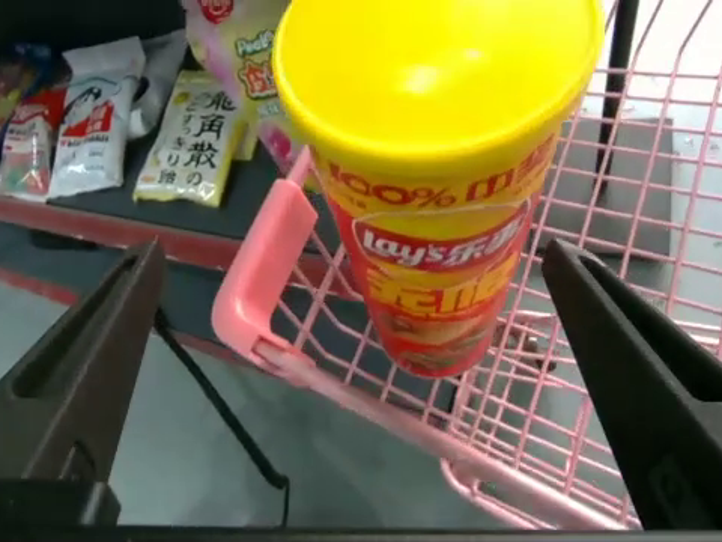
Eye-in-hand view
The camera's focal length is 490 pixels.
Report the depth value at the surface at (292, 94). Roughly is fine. Depth: 4 in.
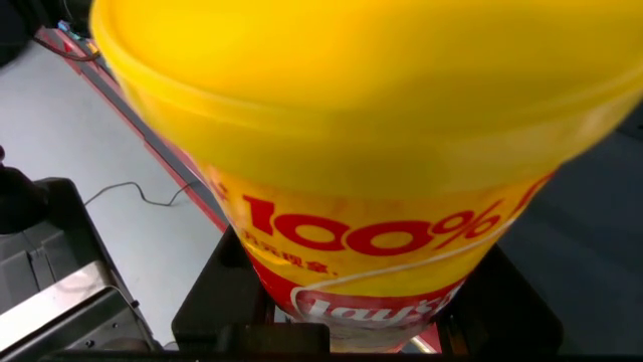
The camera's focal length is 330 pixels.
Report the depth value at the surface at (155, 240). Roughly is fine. Depth: 53 in.
